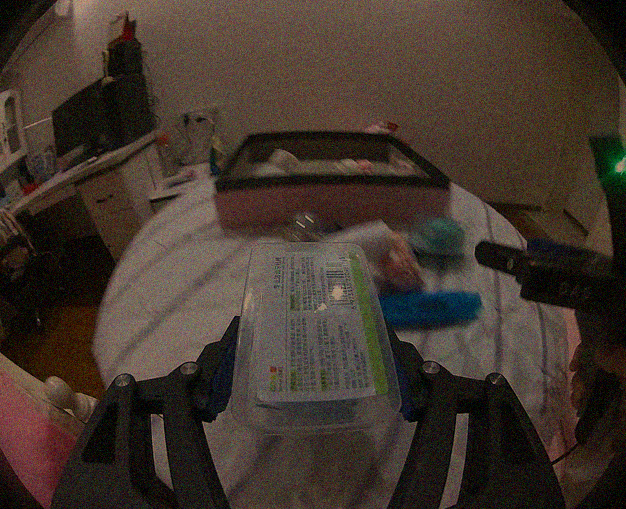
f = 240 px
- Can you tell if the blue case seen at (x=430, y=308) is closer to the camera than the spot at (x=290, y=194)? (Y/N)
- Y
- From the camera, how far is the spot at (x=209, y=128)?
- about 1155 millimetres
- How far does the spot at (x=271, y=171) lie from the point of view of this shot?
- about 287 millimetres
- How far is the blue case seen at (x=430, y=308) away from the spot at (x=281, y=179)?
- about 187 millimetres
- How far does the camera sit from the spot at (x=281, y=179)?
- about 242 millimetres
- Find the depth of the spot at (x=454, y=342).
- about 149 millimetres
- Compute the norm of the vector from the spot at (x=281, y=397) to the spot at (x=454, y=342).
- about 145 millimetres
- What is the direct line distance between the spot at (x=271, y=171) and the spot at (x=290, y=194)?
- about 59 millimetres
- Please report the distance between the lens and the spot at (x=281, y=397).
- about 68 millimetres
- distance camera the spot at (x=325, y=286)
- about 97 millimetres
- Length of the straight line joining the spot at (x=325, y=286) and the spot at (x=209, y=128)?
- about 1414 millimetres
